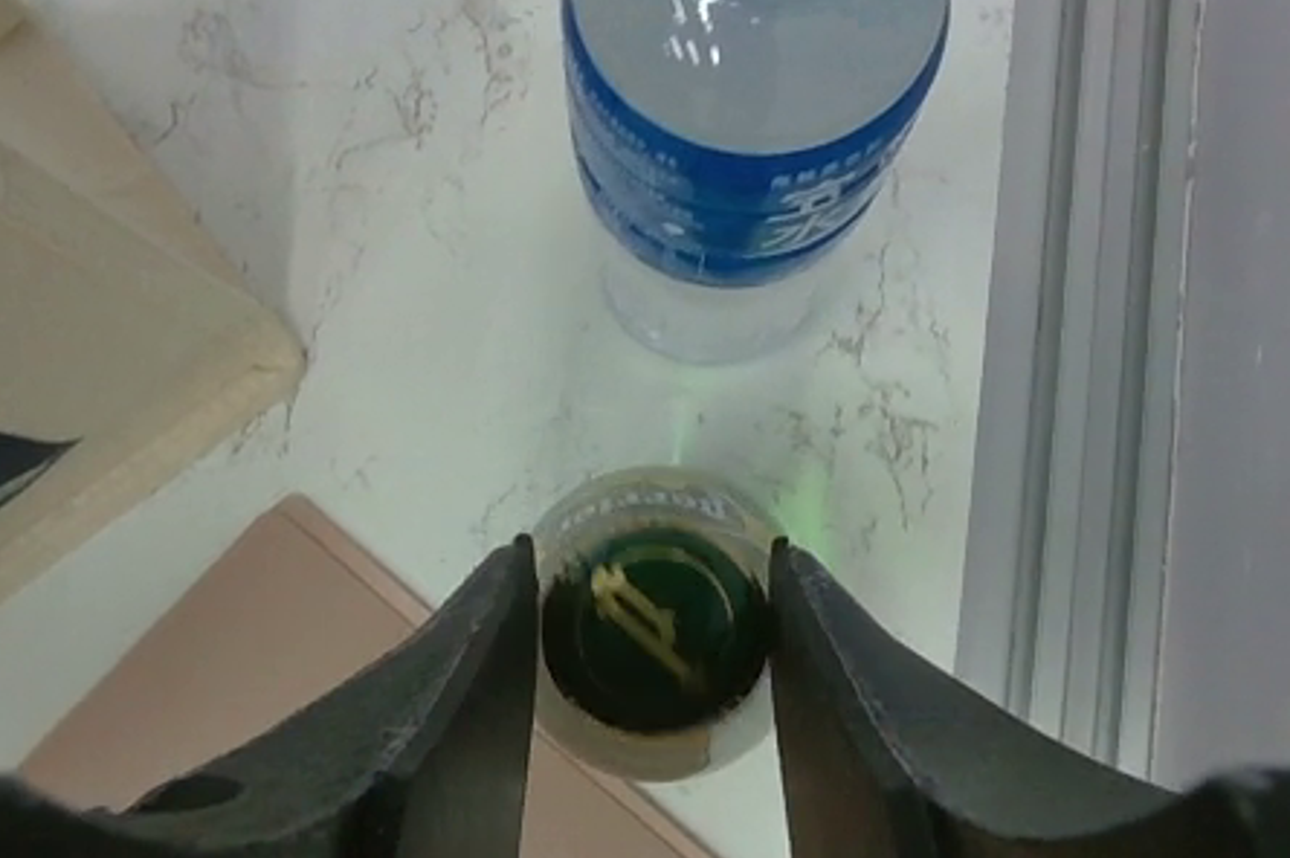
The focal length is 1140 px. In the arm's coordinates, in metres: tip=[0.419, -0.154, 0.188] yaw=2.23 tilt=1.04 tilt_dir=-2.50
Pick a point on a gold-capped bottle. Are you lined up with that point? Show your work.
Gold-capped bottle: pixel (656, 639)
Where the gripper would land if lowered straight down: (653, 583)
Offset right in the image ≈ 0.000 m
Offset up in the image ≈ -0.008 m
Image right, in the arm's axes = (cos(yaw), sin(yaw)) = (cos(2.23), sin(2.23)) = (-0.612, 0.790)
Image up, in the arm's axes = (-sin(yaw), cos(yaw)) = (-0.790, -0.612)
Move = offset right * image right + offset up * image up = 0.000 * (-0.612, 0.790) + (-0.008) * (-0.790, -0.612) = (0.006, 0.005) m
New position = tip + move = (0.419, -0.154) + (0.006, 0.005) = (0.425, -0.149) m
Length of the move = sqrt(0.006^2 + 0.005^2) = 0.008 m
Lined up (within 0.02 m)? 0.008 < 0.02, so yes
